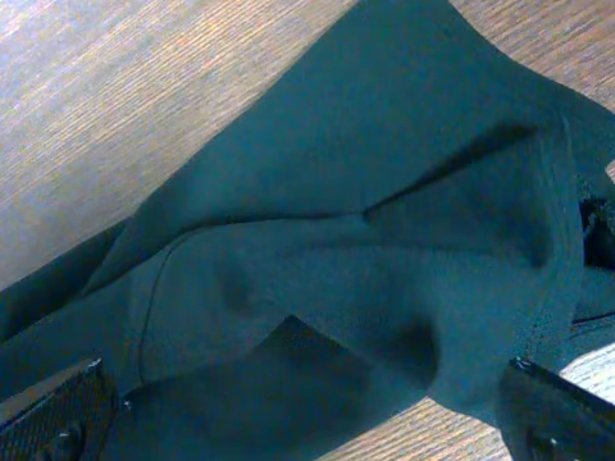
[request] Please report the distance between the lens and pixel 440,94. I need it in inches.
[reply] about 7.0 inches
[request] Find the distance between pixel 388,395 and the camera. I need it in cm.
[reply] about 15.4 centimeters
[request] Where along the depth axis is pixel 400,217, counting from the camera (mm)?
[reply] about 167 millimeters
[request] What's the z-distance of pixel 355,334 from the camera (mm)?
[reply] about 159 millimeters
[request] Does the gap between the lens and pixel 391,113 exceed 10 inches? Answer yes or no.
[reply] no
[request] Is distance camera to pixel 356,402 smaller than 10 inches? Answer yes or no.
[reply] yes
